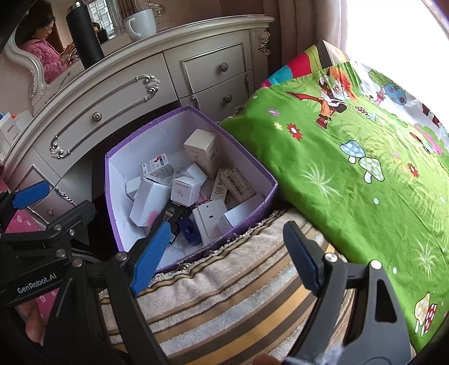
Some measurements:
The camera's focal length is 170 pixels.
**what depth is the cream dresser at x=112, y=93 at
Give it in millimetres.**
326

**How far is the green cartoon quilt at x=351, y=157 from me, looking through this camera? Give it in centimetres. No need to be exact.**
24

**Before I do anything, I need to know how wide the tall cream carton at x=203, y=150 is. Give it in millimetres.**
83

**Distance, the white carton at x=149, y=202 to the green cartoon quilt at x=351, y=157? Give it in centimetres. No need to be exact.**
36

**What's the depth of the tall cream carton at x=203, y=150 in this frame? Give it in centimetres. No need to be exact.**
31

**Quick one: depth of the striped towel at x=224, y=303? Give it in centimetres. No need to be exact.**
11

